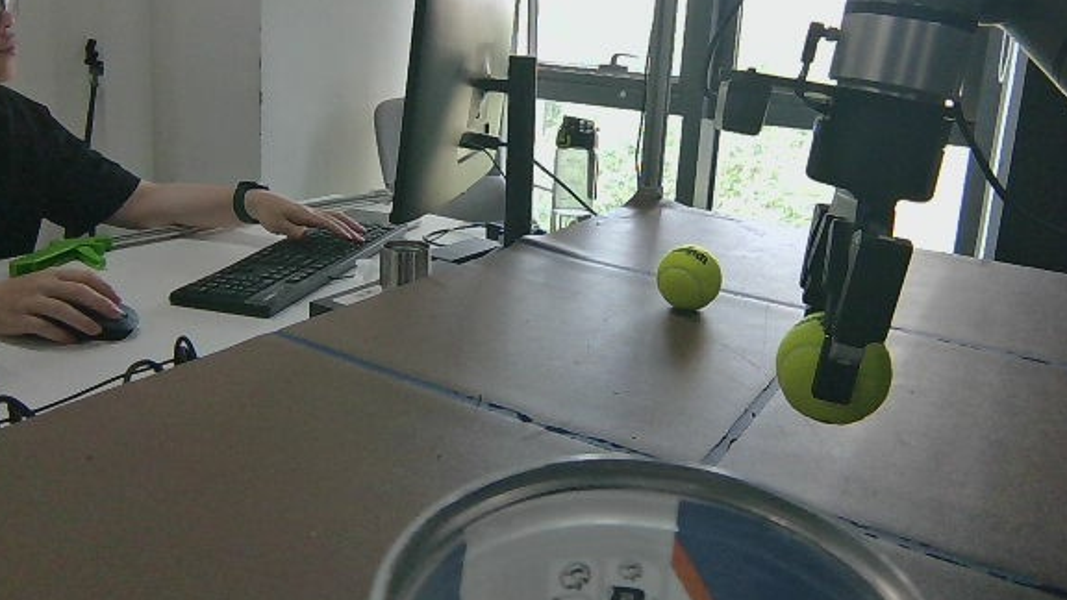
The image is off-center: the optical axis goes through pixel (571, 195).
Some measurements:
Hey, could you tell me where the tennis ball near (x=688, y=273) sits relative to the gripper camera? Give me x, y, z in mm, with the axes defined as x right, y down, z forward.

[117, 78, 866]

